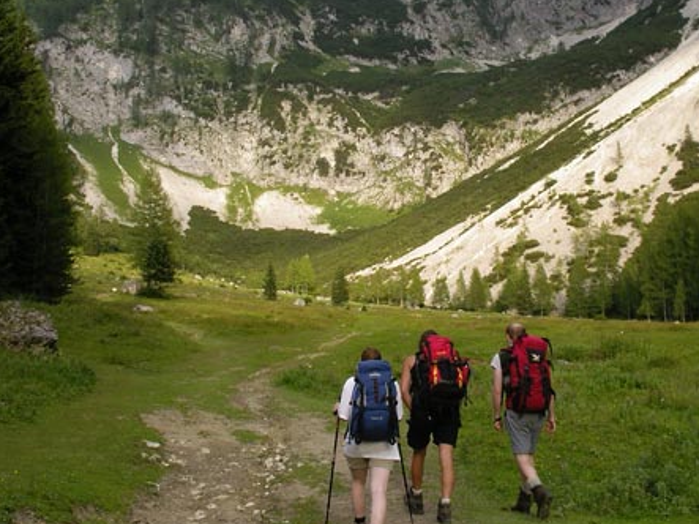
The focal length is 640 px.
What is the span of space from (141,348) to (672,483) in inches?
1401

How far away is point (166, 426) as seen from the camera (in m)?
22.1

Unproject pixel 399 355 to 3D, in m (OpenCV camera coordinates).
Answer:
(3.43, 6.31, 43.71)

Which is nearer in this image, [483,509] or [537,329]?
[483,509]

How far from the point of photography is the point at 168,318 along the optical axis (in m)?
62.1

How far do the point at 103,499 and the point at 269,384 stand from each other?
808 inches

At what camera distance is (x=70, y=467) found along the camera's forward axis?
14.6m

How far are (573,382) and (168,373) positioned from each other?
71.7 feet

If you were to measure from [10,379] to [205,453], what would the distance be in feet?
28.2

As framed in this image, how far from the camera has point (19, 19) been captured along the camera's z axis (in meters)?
40.1

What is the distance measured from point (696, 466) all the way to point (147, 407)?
18.5 m

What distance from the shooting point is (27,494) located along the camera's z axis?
39.1ft

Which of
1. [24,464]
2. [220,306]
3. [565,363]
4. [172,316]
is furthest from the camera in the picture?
[220,306]

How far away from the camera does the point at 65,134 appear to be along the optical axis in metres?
52.0

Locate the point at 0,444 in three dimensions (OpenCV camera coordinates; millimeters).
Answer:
(-8500, 4413, 15833)

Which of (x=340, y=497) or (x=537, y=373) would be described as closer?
(x=537, y=373)

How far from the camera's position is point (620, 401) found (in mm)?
23361

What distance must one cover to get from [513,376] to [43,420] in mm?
14290

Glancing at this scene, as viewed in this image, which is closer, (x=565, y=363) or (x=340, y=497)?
(x=340, y=497)

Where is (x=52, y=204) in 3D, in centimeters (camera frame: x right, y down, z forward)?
(-2151, -422, 4588)

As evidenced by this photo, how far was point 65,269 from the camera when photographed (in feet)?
163

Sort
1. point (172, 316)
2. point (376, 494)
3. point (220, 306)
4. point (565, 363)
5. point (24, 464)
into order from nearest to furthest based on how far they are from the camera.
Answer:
1. point (376, 494)
2. point (24, 464)
3. point (565, 363)
4. point (172, 316)
5. point (220, 306)

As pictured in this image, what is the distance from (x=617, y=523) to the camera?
11779 millimetres
